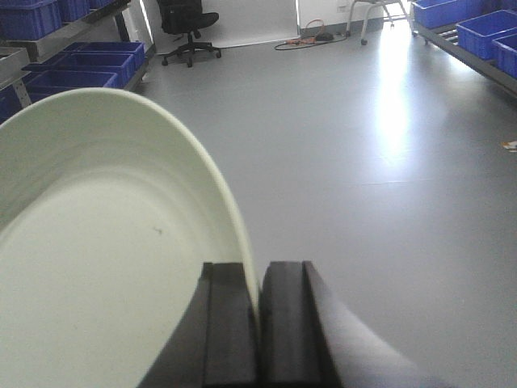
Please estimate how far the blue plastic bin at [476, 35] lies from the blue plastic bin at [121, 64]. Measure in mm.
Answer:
2644 millimeters
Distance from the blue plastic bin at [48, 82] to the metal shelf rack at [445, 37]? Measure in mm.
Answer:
2913 millimeters
